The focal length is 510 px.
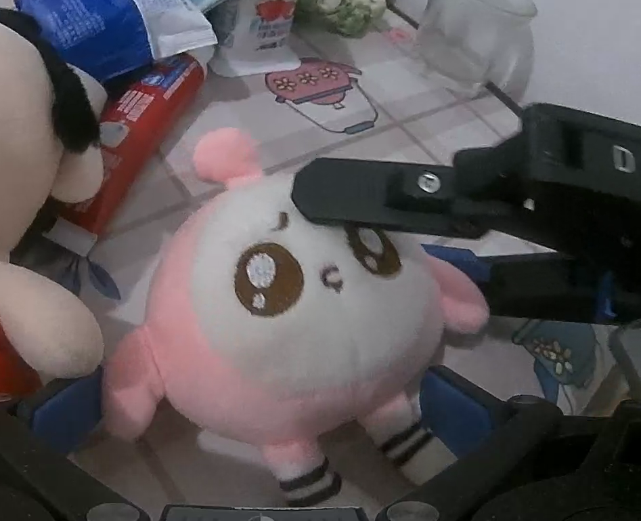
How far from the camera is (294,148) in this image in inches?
10.49

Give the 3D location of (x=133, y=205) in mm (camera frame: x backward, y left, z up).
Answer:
(-218, 84, 25)

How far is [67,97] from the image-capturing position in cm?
15.0

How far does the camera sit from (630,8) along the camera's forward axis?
26.5 centimetres

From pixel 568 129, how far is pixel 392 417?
9.8 centimetres

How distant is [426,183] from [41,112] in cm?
12.0

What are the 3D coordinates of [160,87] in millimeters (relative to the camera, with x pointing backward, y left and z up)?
(-235, 79, 87)

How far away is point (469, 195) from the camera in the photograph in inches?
4.54

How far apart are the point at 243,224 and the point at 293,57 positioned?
219 millimetres

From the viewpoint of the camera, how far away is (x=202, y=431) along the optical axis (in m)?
0.17

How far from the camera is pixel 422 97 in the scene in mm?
329

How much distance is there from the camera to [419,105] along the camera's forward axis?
32.3cm

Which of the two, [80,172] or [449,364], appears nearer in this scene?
[80,172]

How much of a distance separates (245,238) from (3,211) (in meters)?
0.07

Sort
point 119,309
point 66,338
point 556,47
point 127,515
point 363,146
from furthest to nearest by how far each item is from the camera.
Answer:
point 556,47 → point 363,146 → point 119,309 → point 66,338 → point 127,515

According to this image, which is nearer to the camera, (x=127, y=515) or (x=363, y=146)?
(x=127, y=515)

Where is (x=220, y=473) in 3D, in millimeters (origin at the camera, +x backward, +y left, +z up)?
(-162, 33, -74)

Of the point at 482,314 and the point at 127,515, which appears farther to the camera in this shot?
the point at 482,314

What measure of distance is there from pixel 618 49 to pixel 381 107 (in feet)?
0.59

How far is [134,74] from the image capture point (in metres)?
0.24

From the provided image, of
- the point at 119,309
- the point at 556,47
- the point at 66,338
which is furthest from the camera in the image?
the point at 556,47

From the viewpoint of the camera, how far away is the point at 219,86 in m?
0.28

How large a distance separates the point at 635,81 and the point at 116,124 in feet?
1.08
